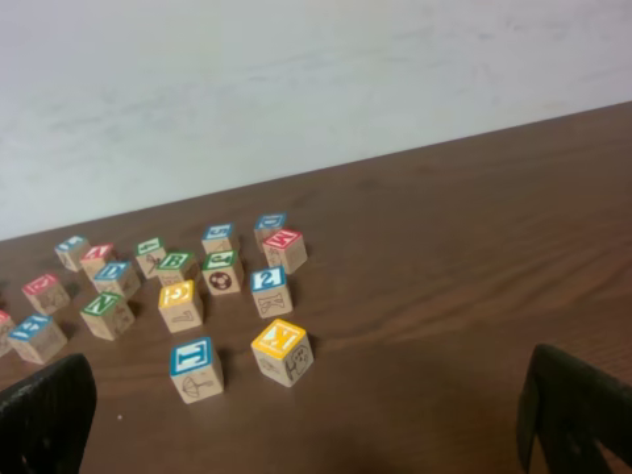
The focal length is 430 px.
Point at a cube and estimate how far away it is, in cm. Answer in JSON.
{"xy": [283, 354], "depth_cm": 28.8}
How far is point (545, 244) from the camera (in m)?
0.38
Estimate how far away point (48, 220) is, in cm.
63.1
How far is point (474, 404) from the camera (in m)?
0.26
